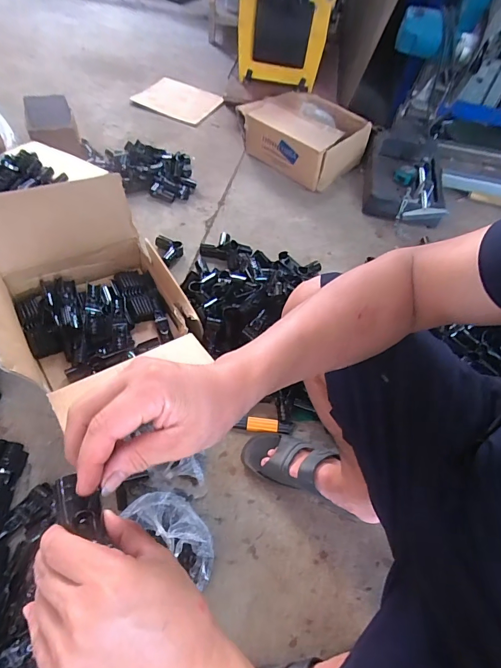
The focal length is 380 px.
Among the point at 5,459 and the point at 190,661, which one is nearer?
the point at 190,661

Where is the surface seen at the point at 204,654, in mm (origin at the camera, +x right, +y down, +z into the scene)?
(-29, 200, 210)

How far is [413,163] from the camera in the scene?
1400 millimetres

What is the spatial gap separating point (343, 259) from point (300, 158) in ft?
1.249

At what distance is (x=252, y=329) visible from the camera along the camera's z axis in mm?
831

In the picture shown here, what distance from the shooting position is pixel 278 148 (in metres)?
1.315

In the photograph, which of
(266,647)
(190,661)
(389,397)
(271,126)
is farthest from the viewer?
(271,126)

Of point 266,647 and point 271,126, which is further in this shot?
point 271,126

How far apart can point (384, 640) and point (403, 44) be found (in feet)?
5.303

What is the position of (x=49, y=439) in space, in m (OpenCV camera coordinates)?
(-0.411, 0.220, 0.743)

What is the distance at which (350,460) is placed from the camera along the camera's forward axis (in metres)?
0.606

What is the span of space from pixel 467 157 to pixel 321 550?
170.7 cm

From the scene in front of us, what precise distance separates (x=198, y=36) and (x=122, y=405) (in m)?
2.541

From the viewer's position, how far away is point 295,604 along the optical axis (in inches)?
24.30

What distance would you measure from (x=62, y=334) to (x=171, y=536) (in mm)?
473

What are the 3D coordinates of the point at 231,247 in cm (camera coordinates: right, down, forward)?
(-5.2, -22.9, 108.5)

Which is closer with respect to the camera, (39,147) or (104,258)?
(104,258)

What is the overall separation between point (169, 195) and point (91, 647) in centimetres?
122.9

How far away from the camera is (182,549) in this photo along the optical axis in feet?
2.024

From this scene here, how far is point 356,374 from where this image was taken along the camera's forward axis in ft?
1.528

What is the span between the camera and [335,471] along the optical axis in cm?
69.6

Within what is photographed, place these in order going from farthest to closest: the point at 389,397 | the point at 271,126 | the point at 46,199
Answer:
the point at 271,126 → the point at 46,199 → the point at 389,397

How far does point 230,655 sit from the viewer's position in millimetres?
216
